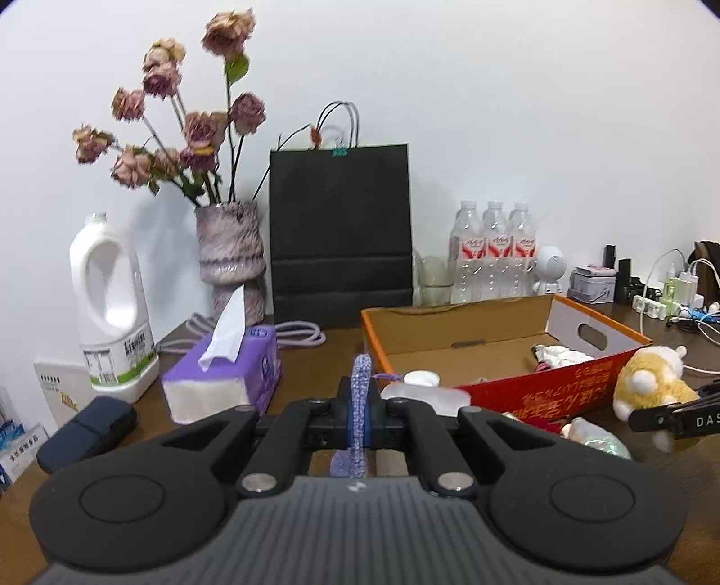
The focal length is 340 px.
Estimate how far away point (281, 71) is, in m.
0.57
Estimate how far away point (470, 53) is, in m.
0.56
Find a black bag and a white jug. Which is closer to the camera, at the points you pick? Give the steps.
Black bag: at (341, 230), depth ≈ 56.6 cm
White jug: at (110, 306), depth ≈ 34.9 cm
Comparison: 34.9 < 56.6
Closer: white jug
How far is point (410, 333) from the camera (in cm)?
47.2
